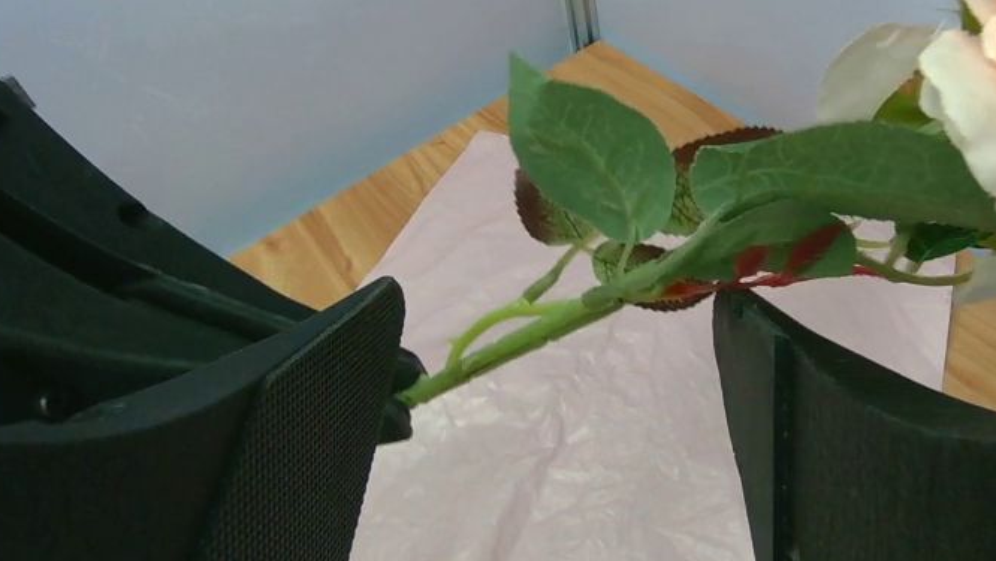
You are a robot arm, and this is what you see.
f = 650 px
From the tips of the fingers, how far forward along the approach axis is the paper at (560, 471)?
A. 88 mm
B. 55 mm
A
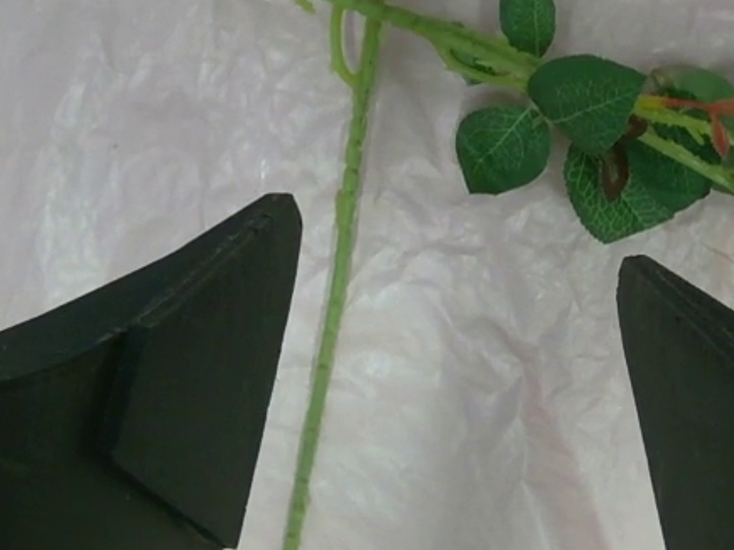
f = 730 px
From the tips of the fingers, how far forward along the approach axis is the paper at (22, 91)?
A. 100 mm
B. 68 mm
A
